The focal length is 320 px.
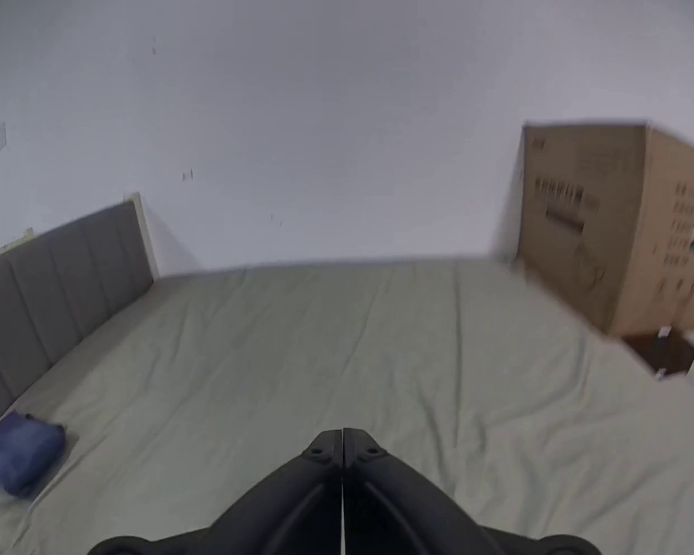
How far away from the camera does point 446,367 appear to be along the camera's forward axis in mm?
559

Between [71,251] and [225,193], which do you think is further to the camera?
[225,193]

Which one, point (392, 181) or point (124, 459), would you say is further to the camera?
point (392, 181)

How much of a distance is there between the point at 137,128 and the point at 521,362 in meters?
1.49

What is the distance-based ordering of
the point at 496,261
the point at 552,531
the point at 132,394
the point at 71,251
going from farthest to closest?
the point at 496,261, the point at 71,251, the point at 132,394, the point at 552,531

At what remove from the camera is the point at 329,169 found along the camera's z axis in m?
1.06

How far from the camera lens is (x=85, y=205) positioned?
1127 mm

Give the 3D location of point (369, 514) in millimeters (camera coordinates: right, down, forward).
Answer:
(6, 61, 67)

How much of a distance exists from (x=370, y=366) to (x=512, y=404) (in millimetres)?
269

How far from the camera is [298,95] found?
965 millimetres

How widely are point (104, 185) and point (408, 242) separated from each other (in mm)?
1318

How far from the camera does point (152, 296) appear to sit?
101.6 centimetres

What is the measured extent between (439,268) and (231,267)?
2.592 ft

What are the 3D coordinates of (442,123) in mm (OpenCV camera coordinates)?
(326, -529, 978)

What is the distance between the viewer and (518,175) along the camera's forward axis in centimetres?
102.0

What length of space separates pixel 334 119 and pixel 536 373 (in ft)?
3.12

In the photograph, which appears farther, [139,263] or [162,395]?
[139,263]

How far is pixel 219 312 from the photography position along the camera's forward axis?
33.38 inches

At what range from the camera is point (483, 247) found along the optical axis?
113.0 cm

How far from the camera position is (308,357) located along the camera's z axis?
2.051 feet

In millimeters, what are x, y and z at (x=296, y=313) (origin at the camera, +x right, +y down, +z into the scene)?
(-129, 93, 805)

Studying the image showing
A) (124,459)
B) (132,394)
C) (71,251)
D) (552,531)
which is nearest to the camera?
(552,531)

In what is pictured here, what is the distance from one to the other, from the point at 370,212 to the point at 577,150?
70.7 cm
